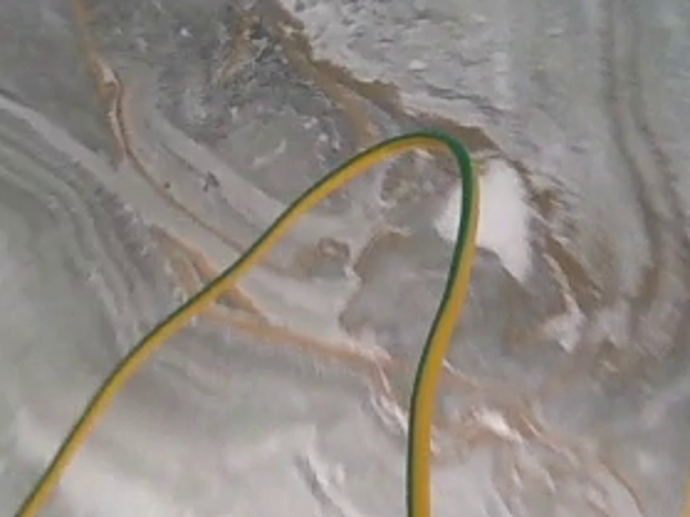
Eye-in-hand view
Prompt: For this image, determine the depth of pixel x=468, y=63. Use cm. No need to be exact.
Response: About 17 cm.

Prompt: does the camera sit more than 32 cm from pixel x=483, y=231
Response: No.

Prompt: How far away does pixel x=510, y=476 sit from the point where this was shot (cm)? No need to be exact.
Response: About 18 cm.

